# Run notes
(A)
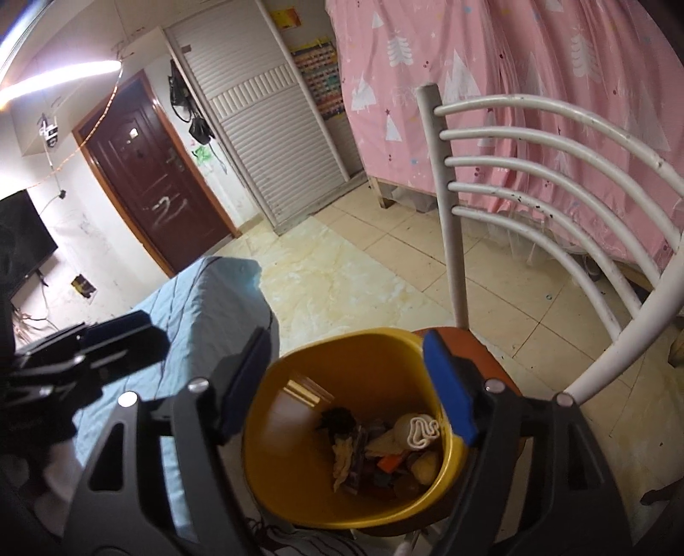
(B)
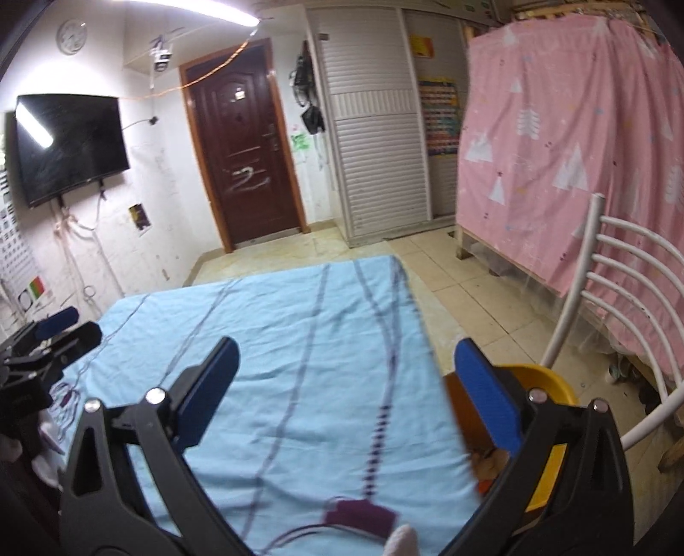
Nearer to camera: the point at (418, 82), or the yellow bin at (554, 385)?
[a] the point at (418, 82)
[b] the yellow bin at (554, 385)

[b]

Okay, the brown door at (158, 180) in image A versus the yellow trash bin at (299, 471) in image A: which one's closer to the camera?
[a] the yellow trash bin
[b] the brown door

[a]

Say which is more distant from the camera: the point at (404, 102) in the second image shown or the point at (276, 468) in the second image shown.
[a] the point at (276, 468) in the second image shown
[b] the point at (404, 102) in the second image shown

[b]

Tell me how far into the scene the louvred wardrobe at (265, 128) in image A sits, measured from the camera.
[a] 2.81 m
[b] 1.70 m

[b]

